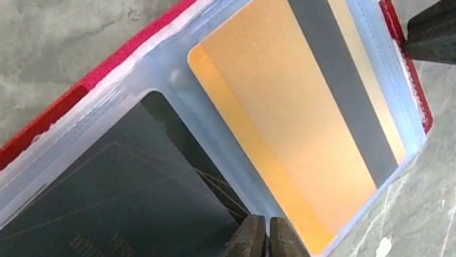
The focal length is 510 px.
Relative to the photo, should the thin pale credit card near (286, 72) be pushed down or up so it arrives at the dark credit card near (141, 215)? Down
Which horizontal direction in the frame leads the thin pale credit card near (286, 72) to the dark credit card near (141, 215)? Left
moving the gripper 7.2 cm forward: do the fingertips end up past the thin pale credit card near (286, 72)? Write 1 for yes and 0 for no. 1
